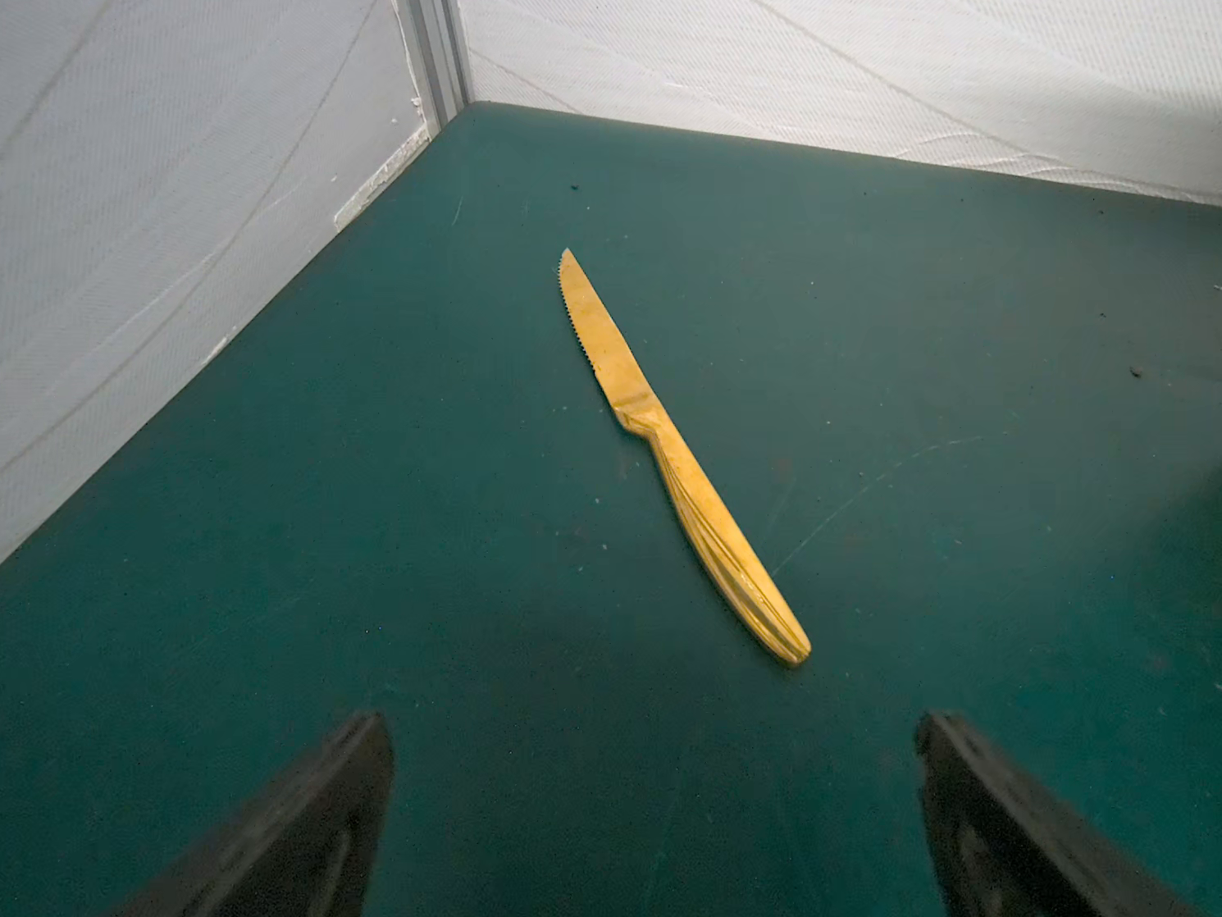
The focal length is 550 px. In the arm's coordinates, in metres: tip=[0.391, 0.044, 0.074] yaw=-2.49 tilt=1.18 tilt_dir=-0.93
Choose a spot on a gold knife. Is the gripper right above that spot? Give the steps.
Gold knife: pixel (675, 463)
Spot straight below the gripper: (652, 815)
Offset right in the image ~ 0.008 m
Offset up in the image ~ 0.102 m
Image right, in the arm's axes = (cos(yaw), sin(yaw)) = (cos(-2.49), sin(-2.49)) = (-0.795, -0.606)
Image up, in the arm's axes = (-sin(yaw), cos(yaw)) = (0.606, -0.795)
Move = offset right * image right + offset up * image up = 0.008 * (-0.795, -0.606) + 0.102 * (0.606, -0.795) = (0.055, -0.086) m
New position = tip + move = (0.391, 0.044) + (0.055, -0.086) = (0.446, -0.042) m
Length of the move = sqrt(0.055**2 + (-0.086)**2) = 0.102 m
Lined up (within 0.02 m)? 0.102 >= 0.02, so no
